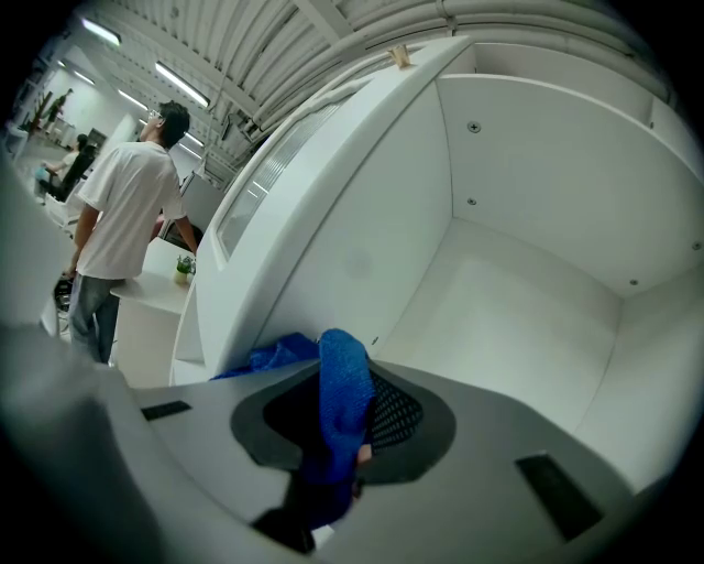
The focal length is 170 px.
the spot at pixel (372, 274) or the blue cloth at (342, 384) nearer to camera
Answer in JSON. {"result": "blue cloth at (342, 384)"}
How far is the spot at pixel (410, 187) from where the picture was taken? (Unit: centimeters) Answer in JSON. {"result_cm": 13.8}
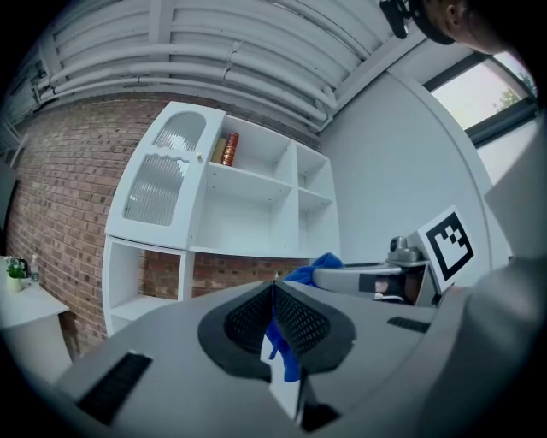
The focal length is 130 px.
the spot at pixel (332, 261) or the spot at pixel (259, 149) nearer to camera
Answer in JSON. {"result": "spot at pixel (332, 261)"}
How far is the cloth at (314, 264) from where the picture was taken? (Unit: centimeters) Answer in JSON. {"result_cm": 17.0}
